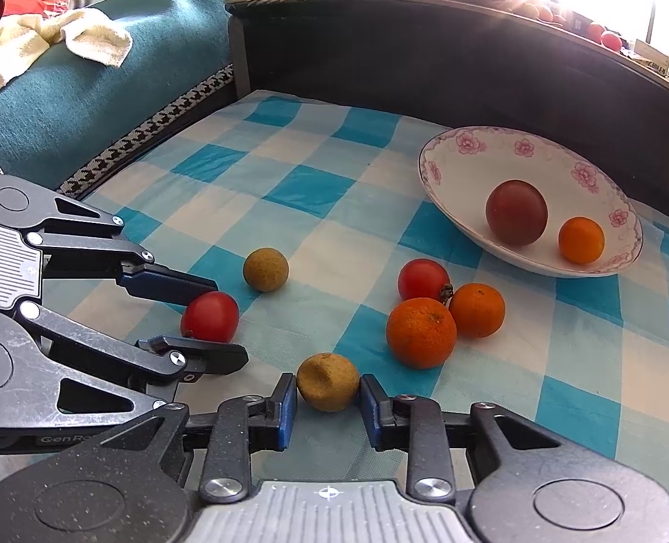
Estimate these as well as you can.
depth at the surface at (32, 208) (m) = 0.11
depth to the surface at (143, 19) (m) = 0.28
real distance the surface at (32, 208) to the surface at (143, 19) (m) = 0.30
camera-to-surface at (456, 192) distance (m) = 0.25
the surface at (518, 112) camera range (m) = 0.27
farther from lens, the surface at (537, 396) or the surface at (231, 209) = surface at (231, 209)
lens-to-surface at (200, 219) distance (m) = 0.25
